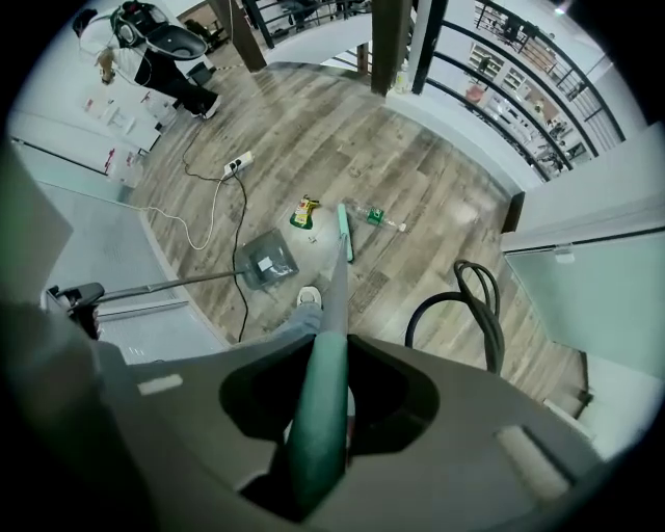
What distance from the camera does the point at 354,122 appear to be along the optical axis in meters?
0.758

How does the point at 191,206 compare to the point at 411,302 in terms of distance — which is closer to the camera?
the point at 411,302

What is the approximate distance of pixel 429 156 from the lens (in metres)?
0.700

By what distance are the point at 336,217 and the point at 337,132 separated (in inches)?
21.29

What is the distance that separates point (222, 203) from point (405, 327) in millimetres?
1253

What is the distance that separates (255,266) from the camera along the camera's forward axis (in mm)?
771

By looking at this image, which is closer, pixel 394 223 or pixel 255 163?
pixel 394 223

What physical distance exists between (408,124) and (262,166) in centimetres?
92.7

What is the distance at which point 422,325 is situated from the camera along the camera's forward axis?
67.6 centimetres

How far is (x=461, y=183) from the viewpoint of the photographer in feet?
2.209

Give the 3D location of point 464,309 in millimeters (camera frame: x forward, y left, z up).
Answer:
(650, -677, -244)

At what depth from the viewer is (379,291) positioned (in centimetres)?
70.8

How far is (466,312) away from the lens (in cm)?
64.8

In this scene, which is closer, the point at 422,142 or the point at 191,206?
the point at 422,142

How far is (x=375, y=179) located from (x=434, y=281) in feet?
1.911

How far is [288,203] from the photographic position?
78.1cm

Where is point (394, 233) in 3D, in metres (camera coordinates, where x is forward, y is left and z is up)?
(0.710, -0.290, 0.134)
